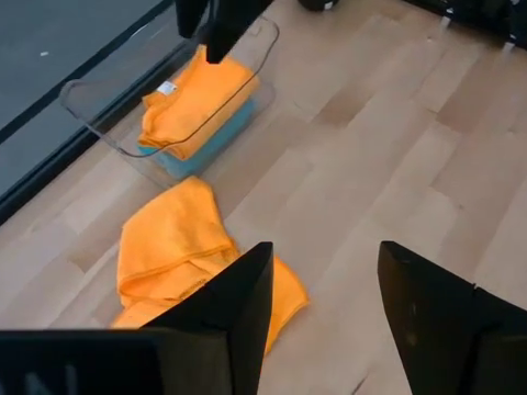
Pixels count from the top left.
Operator: From the gripper's perspective, how far above or below its aim is the folded orange towel at pixel column 198, row 98? Tell me briefly.
Robot: That's 2.4 cm up, gripper frame.
Operator: Which direction and how far sideways to align the fingertips with the folded orange towel at pixel column 198, row 98? Reply in plain English.
Robot: 13.6 cm to the left to line up with the folded orange towel at pixel column 198, row 98.
Operator: How much reach is still needed along the approach axis to get level with the folded orange towel at pixel column 198, row 98? Use a full sentence.
Robot: The folded orange towel at pixel column 198, row 98 is 39.4 cm ahead.
